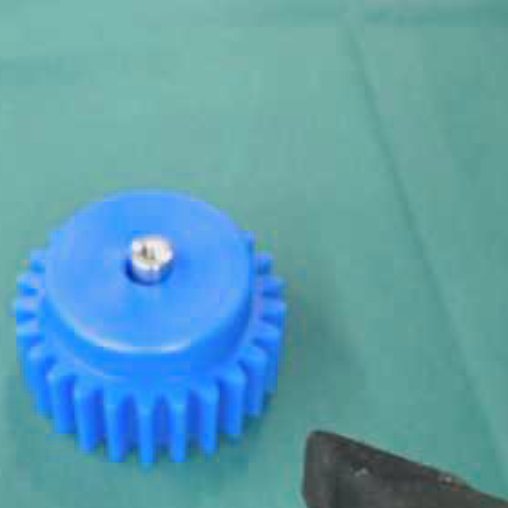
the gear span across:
8 centimetres
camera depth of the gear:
32 centimetres
